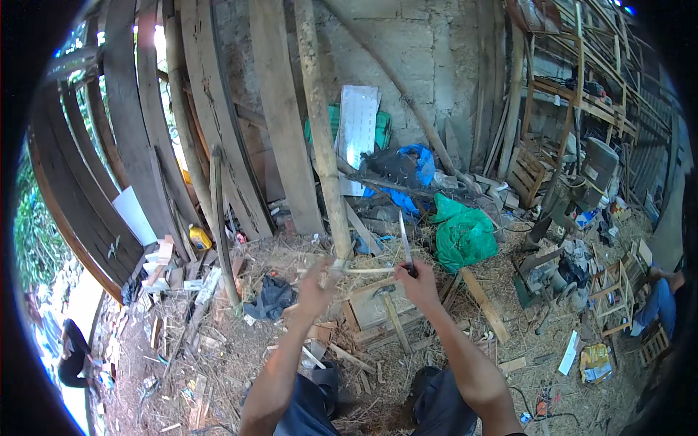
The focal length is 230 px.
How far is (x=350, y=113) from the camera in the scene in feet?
3.943

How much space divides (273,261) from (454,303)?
0.921m

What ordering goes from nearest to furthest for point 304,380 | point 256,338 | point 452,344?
1. point 452,344
2. point 304,380
3. point 256,338

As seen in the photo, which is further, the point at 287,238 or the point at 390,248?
the point at 287,238

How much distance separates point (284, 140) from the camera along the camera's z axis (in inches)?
37.70

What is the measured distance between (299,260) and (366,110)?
0.935 meters

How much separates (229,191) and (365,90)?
997 millimetres

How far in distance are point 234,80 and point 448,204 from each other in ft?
4.640

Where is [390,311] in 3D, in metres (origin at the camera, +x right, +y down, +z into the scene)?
(0.105, 0.278, 0.673)

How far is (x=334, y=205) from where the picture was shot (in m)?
0.953

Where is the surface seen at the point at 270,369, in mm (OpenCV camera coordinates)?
(-152, 252, 307)

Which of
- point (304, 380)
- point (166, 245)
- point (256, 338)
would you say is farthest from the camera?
point (166, 245)

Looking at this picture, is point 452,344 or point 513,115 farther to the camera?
point 513,115

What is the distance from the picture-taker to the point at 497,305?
78.5cm

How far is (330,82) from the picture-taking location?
3.780ft

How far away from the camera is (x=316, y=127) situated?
2.684 feet

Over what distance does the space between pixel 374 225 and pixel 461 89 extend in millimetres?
1126

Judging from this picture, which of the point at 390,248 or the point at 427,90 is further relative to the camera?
the point at 427,90

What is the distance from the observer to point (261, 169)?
1441 millimetres

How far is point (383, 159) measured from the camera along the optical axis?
3.796 ft

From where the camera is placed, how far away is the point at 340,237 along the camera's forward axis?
101.2cm

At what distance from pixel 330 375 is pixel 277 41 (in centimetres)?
140.9

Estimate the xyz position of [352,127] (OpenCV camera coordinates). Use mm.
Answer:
(-29, -566, 1229)
